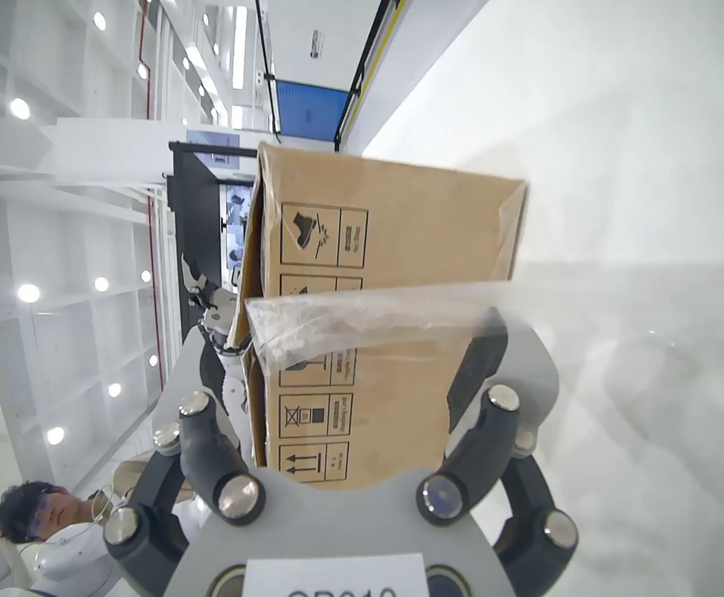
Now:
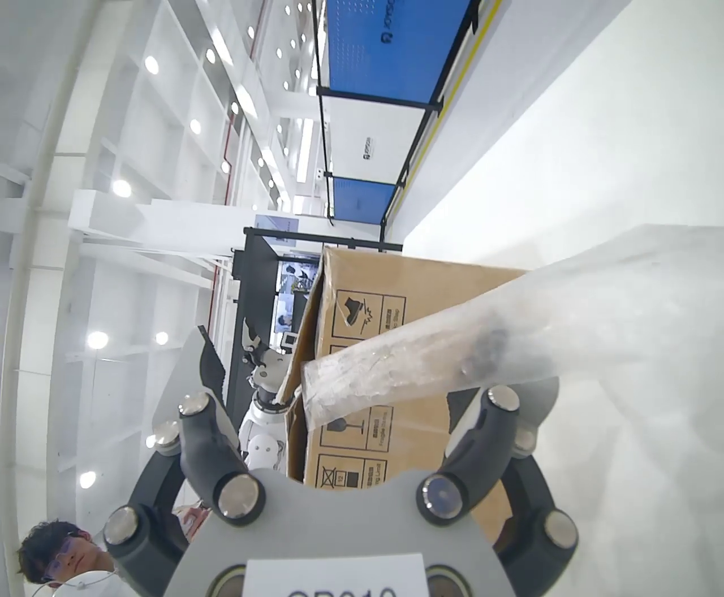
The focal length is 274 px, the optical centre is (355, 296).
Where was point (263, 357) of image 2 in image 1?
[213, 298]
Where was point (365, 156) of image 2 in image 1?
[313, 54]
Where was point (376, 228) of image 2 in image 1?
[329, 146]
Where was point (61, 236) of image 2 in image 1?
out of view
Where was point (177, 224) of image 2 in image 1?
[92, 147]
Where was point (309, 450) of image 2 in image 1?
[268, 394]
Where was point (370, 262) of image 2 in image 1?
[322, 165]
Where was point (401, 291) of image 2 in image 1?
[362, 203]
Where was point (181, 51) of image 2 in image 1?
out of view
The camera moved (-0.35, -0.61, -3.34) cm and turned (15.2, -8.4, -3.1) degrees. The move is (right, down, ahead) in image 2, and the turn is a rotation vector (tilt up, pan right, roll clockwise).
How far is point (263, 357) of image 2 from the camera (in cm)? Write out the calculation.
Match in image 1: (213, 298)
Lens distortion: small
With the camera's turn undone = (213, 298) rotated by (-15.2, 8.4, 3.1) degrees = (255, 364)
Disparity in x = 255 - 263 = -8 px, too small to triangulate
Depth by eye ≈ 43.1 cm
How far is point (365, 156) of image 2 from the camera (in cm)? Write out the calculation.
Match in image 1: (313, 54)
Lens distortion: too large to triangulate
Depth by eye ≈ 247.3 cm
